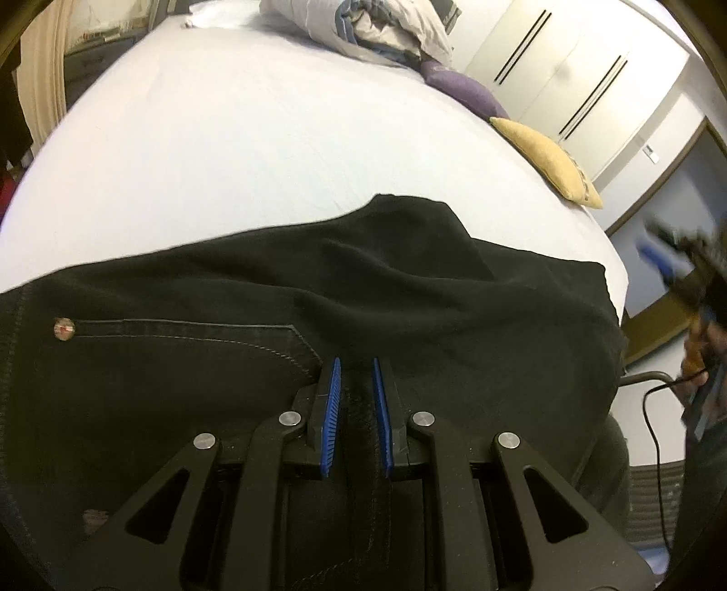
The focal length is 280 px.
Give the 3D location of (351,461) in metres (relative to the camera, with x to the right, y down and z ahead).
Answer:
(-0.003, 0.072, 0.107)

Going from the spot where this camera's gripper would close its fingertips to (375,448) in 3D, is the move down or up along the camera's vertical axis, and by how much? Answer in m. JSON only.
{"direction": "down", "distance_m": 0.032}

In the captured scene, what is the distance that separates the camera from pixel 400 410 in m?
0.084

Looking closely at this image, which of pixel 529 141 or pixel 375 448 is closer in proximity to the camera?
pixel 375 448

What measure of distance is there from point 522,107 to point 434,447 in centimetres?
318.3

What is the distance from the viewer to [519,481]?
0.049 meters

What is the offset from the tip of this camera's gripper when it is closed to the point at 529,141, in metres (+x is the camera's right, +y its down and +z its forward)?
(0.657, -0.620, 0.685)

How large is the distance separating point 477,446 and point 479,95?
127.9 centimetres

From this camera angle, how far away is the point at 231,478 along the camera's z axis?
0.198 feet

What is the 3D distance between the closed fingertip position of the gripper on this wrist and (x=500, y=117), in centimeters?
128.9

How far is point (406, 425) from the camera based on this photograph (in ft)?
0.251

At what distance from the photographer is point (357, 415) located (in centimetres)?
11.9

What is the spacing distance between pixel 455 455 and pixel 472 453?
1.0 cm

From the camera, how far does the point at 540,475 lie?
50 millimetres

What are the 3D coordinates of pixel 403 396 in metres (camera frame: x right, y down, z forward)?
(0.016, 0.035, 0.093)

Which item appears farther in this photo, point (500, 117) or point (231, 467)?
point (500, 117)

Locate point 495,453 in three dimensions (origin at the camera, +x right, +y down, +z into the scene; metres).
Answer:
(0.038, 0.044, 0.063)

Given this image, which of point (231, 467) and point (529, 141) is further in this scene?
point (529, 141)

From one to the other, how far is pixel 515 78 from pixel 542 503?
10.879ft

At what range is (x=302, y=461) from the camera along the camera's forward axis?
0.063m

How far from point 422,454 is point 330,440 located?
0.027m

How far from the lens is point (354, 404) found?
0.122m

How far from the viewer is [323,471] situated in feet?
0.209

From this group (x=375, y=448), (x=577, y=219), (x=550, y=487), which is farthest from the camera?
(x=577, y=219)

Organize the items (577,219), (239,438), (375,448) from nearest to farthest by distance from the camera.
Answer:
1. (239,438)
2. (375,448)
3. (577,219)

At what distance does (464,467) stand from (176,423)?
0.360ft

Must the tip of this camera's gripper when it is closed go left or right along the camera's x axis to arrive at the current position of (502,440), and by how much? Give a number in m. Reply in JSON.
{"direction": "right", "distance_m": 0.041}
